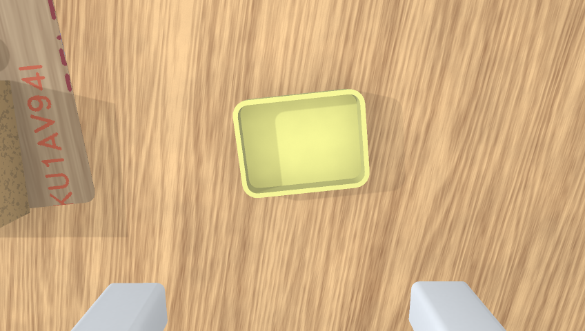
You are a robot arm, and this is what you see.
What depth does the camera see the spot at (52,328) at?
About 41.1 cm from the camera.
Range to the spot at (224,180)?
37.8 cm, roughly.
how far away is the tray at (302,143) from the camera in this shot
The tray at (302,143) sits about 36.8 cm away.
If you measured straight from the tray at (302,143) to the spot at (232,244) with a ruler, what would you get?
Around 12.5 cm, point to point.
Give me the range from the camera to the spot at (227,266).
The spot at (227,266) sits about 39.7 cm away.
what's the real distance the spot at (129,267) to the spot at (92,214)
It's about 6.5 cm.
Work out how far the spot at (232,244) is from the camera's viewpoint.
That's 39.2 cm.
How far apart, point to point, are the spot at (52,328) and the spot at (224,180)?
I'd say 24.9 cm.
